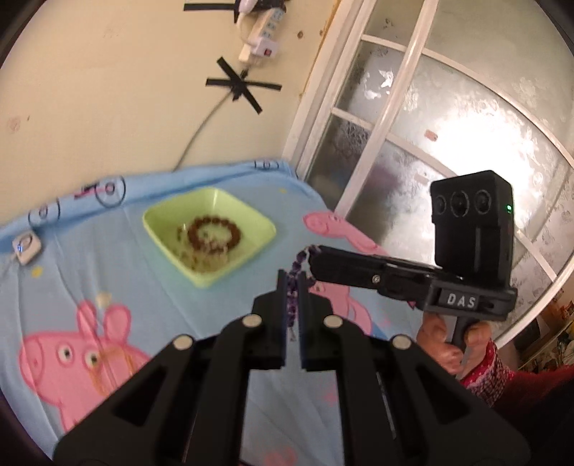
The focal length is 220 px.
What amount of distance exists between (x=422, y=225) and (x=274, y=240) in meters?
0.408

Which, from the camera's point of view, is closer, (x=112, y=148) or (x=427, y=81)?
(x=112, y=148)

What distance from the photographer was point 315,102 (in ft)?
1.997

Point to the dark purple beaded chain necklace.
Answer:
[293,287]

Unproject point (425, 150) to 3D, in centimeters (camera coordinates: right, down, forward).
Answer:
(34.6, -19.7, 46.2)

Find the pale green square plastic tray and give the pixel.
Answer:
(158, 229)

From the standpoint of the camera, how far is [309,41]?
46.4cm

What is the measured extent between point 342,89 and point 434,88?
0.289m

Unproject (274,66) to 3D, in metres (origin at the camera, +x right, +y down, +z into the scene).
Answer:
(-0.038, -0.416, 0.460)

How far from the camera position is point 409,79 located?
0.410 meters

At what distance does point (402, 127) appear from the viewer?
1.576 ft

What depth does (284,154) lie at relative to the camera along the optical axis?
71.5 centimetres

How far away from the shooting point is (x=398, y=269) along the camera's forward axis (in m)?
0.114

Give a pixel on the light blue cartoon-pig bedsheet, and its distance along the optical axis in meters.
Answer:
(118,276), 0.241 meters

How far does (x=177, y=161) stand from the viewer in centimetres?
44.1

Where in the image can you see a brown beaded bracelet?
(215, 235)

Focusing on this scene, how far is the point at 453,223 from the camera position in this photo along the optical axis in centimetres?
14.9

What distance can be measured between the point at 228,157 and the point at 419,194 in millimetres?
518

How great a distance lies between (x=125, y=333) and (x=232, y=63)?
52.9 centimetres

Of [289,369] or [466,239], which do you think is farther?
[289,369]

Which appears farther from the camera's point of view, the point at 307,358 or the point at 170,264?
the point at 170,264
